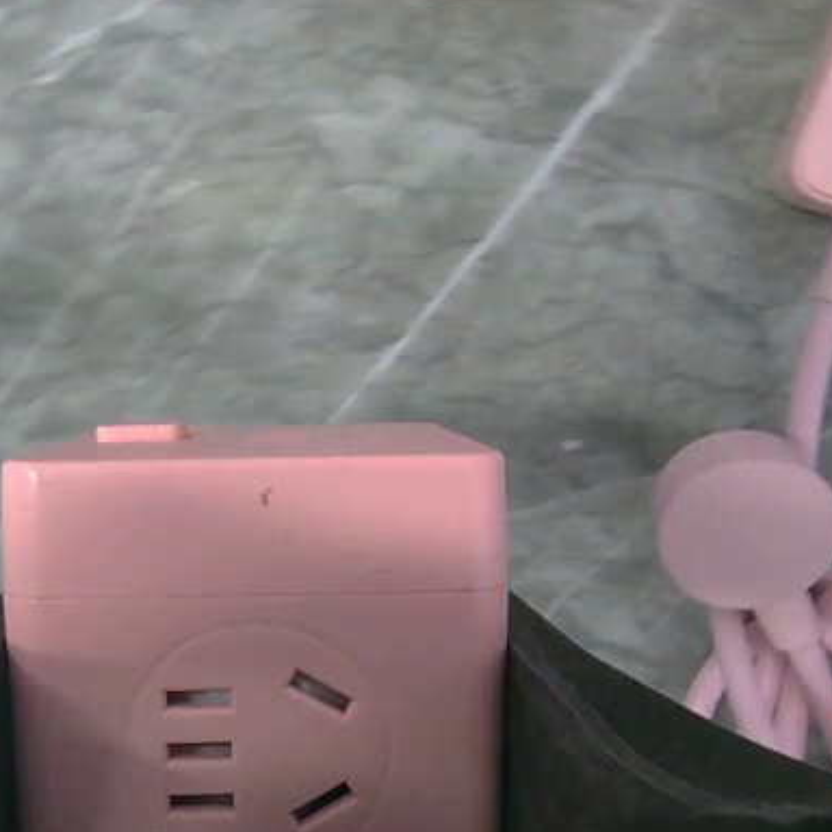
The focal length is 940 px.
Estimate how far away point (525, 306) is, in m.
0.229
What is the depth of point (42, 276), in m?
0.247
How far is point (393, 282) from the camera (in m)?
0.233
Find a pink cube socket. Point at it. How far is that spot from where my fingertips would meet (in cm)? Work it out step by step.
Where the fingertips would meet: at (268, 590), depth: about 14.9 cm
Pink cube socket: at (254, 651), depth: about 10.7 cm
Ahead = object depth - fingertip depth = 10.7 - 14.9 = -4.2 cm
Right of the fingertips: about 0.0 cm
Down from the fingertips: about 0.2 cm
Distance = sqrt(ahead^2 + right^2 + down^2) = sqrt((-4.2)^2 + 0.0^2 + 0.2^2) = 4.2 cm
